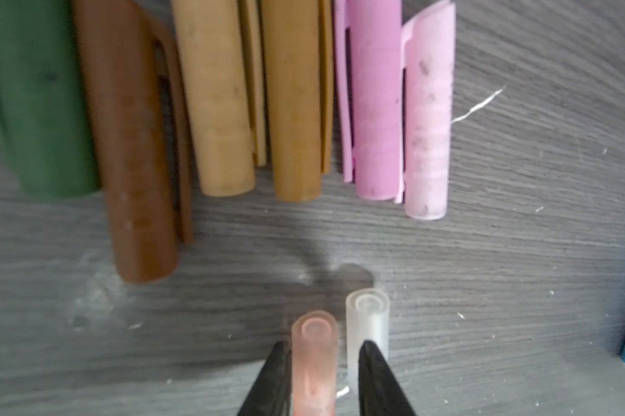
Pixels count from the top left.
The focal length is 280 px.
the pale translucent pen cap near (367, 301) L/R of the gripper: right
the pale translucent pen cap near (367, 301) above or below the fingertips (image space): above
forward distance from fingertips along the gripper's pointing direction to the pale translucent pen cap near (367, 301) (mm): 13
